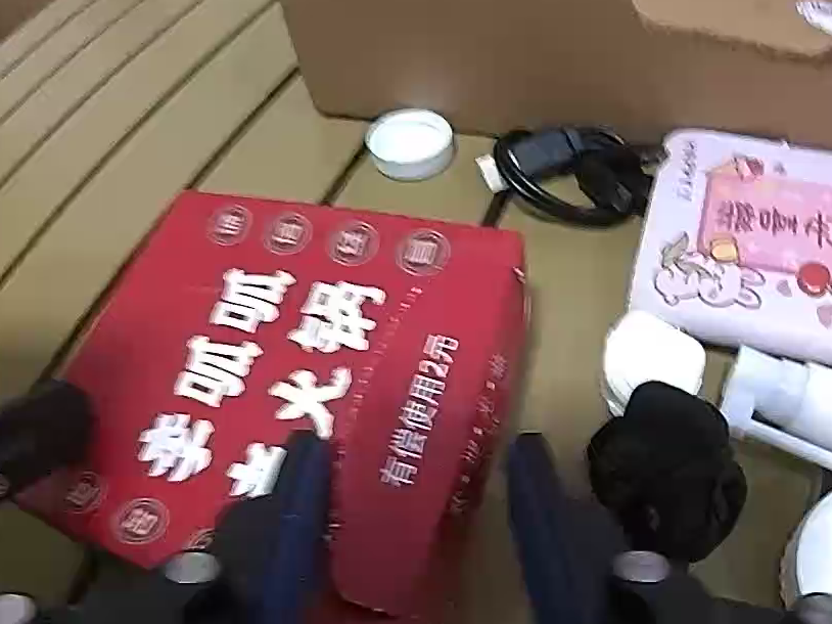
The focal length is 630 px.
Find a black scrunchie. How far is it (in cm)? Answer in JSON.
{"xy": [668, 484], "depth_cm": 11.7}
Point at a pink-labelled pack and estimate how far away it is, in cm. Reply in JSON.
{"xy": [806, 254], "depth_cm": 15.0}
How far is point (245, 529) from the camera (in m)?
0.084
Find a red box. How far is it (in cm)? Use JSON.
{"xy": [316, 371], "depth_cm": 13.7}
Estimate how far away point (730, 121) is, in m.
0.180
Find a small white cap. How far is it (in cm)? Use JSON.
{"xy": [410, 144], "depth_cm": 21.4}
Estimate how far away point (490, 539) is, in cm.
13.9
